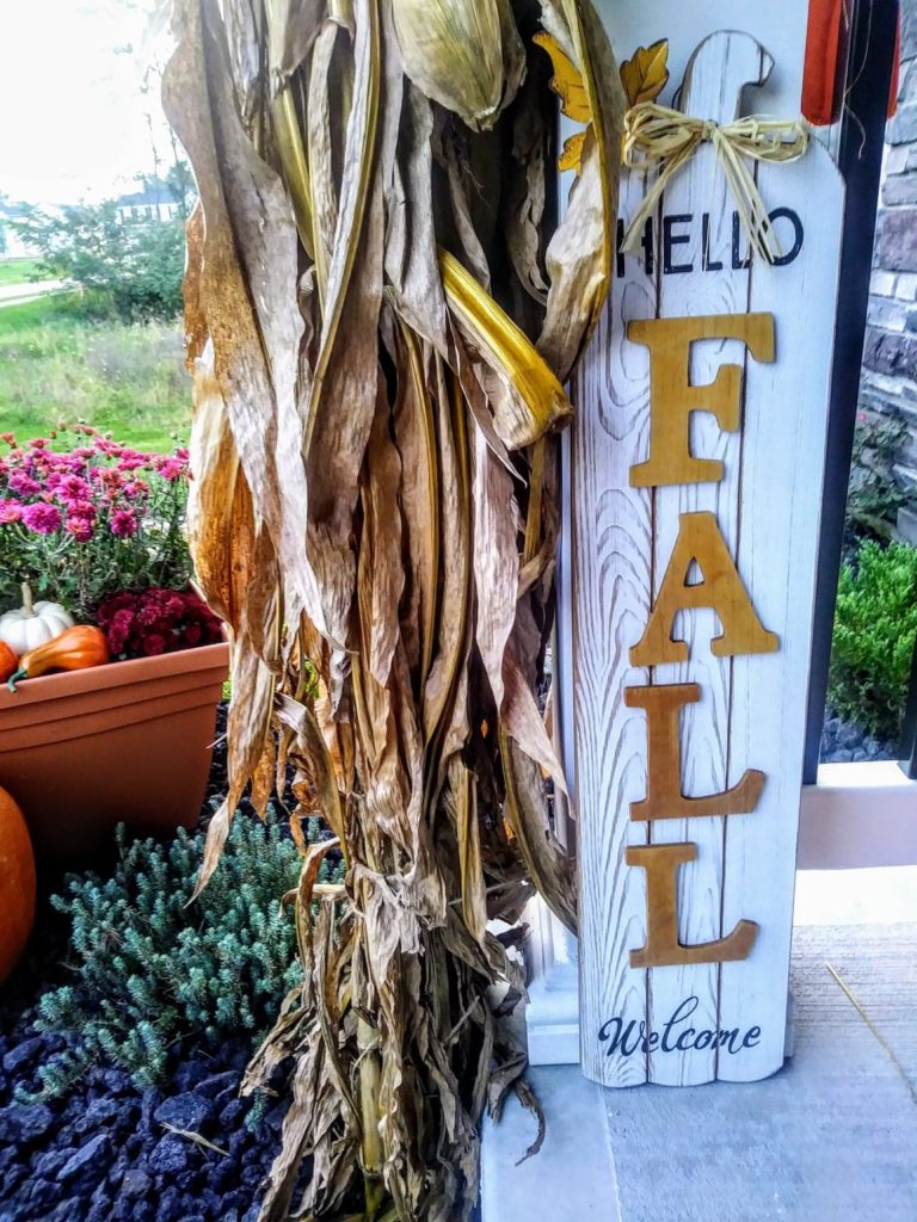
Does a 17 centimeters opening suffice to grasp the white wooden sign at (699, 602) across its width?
nope
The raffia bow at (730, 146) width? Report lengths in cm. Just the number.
14.8
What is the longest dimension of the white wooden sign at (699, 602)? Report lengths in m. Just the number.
0.985
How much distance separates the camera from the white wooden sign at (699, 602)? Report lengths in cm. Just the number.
115.1
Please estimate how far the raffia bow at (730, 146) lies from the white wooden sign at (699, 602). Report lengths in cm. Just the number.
40.1
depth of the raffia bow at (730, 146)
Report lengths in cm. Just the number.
101.5
